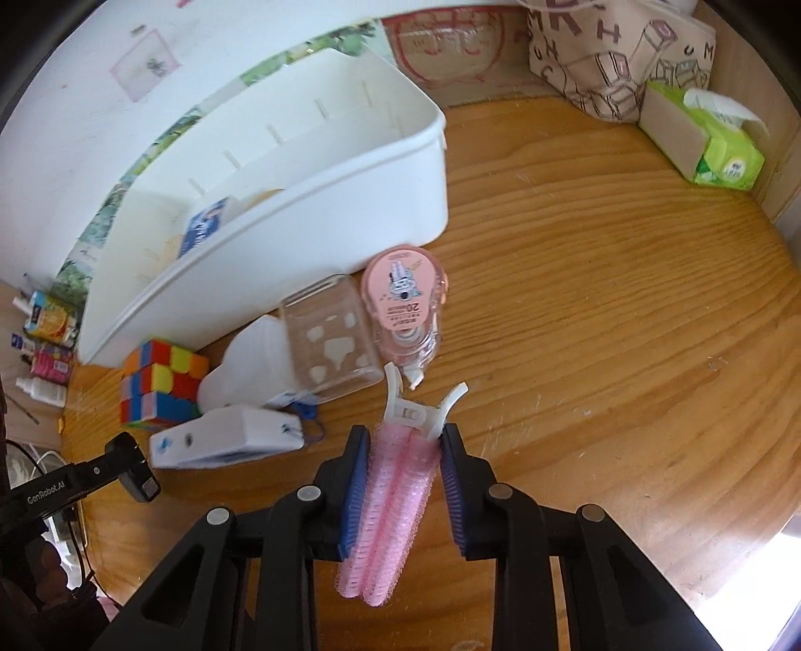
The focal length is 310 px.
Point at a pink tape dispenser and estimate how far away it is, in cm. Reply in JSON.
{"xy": [404, 283], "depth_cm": 16.4}
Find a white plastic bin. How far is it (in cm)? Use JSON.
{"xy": [338, 129], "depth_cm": 25.4}
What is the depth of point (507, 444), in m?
0.146
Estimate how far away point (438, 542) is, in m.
0.139
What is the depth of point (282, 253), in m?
0.146
